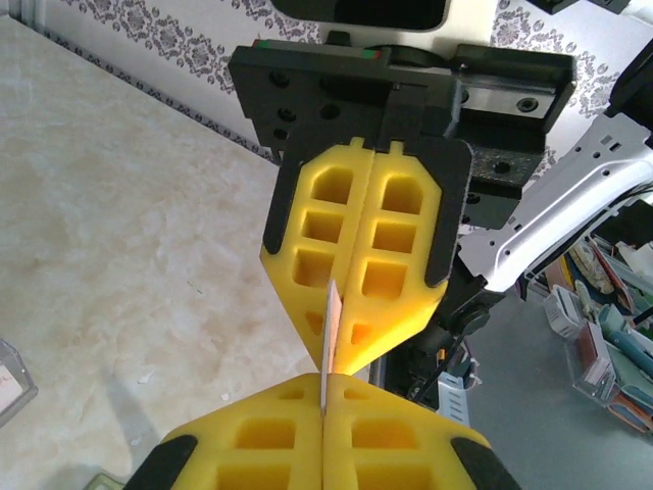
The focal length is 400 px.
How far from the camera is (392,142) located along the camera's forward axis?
109 millimetres

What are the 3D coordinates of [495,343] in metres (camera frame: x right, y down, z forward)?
(0.274, 0.148, 0.622)

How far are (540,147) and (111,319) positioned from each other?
0.371m

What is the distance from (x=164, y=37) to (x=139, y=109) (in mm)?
157

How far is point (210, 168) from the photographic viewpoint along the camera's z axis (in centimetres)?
60.2

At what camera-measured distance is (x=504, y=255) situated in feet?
1.345

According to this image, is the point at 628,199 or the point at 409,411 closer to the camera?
the point at 409,411

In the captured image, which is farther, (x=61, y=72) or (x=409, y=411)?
(x=61, y=72)

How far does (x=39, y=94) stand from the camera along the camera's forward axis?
1.769 feet

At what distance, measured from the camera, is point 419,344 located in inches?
19.41

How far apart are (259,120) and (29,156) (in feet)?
1.476

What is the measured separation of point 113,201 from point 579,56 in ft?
2.172

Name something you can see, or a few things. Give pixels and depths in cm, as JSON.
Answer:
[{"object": "card", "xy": [329, 338], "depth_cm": 9.3}]

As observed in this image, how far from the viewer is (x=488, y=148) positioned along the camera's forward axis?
0.429 ft

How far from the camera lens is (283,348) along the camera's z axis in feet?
1.432

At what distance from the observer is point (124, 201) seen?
47.9 cm

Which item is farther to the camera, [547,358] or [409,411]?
[547,358]

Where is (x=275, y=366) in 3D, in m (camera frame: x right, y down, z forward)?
(-0.045, 0.123, 0.417)
